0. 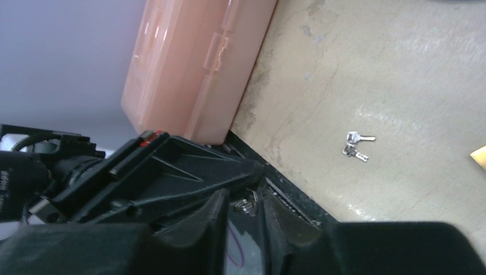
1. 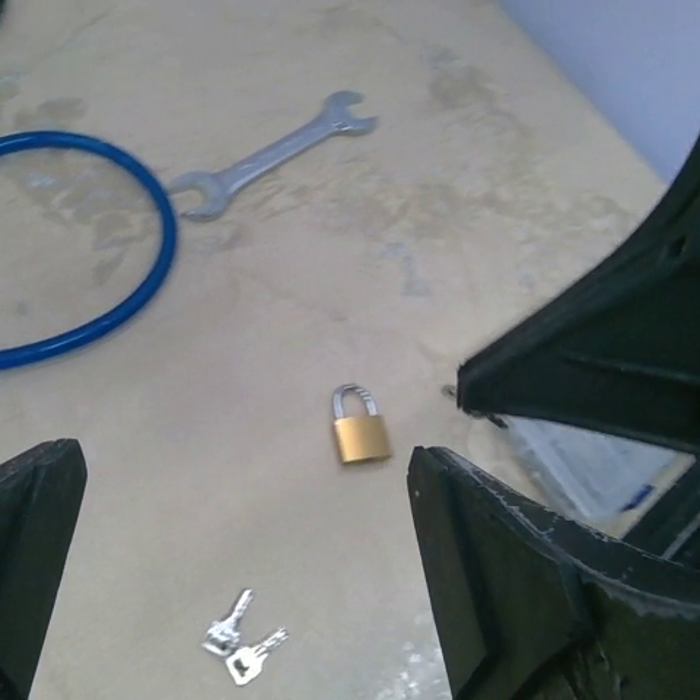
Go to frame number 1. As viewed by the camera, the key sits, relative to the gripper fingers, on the left.
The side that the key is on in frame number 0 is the right.
